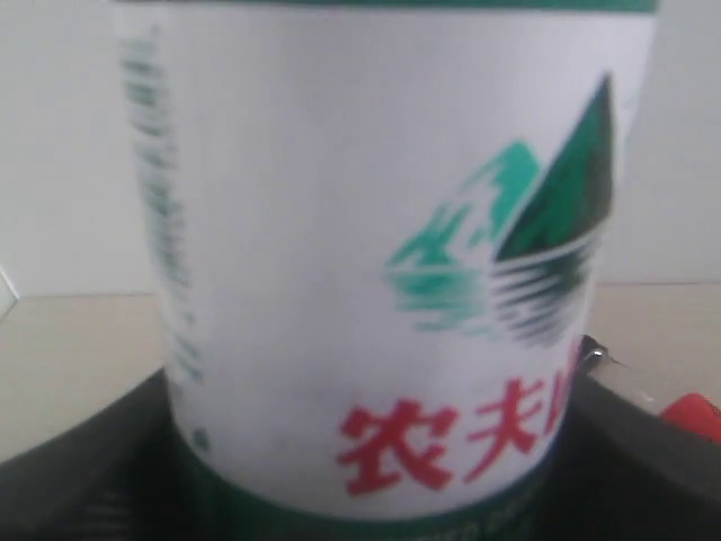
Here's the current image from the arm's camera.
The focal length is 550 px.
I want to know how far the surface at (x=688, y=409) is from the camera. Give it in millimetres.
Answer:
348 mm
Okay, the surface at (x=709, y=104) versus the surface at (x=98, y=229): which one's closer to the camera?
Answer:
the surface at (x=709, y=104)
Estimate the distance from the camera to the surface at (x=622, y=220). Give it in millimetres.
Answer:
494 mm
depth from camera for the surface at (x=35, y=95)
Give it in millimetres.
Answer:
459 mm
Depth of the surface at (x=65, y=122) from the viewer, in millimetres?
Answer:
475 mm
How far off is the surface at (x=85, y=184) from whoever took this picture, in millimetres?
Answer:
519 mm
